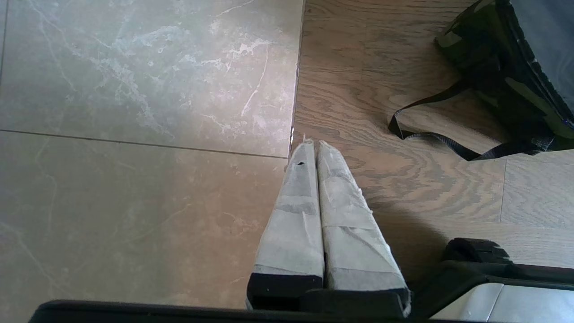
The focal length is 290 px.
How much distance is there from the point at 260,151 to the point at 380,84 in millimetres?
271

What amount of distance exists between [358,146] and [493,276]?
0.31 m

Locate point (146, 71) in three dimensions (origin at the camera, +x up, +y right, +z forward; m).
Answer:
(0.182, -0.287, 0.557)

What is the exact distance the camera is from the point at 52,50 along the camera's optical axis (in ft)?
1.82

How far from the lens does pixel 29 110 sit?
55.7cm

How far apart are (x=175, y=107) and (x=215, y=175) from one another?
0.505 ft

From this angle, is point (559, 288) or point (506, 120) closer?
point (559, 288)

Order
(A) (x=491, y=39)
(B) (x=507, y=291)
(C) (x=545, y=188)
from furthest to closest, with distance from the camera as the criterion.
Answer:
1. (C) (x=545, y=188)
2. (A) (x=491, y=39)
3. (B) (x=507, y=291)

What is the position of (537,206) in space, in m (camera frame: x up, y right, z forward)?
(-0.085, 0.486, 0.572)

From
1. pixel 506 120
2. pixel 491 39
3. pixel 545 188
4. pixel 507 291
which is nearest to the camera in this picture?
pixel 507 291

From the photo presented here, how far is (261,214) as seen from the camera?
55.9cm

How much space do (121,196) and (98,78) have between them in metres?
0.24

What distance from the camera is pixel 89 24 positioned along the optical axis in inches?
21.90

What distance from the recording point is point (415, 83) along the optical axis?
22.45 inches

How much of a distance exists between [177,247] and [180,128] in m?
0.23

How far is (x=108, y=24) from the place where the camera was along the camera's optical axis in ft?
1.83

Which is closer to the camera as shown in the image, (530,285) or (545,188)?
(530,285)

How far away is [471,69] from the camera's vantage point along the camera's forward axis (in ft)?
1.67

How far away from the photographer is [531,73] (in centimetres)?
41.7

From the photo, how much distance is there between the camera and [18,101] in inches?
21.93

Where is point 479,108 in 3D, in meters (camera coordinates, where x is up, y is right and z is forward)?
(0.110, 0.370, 0.570)

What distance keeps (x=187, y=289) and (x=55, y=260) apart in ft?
0.90

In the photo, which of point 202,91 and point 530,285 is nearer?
point 530,285
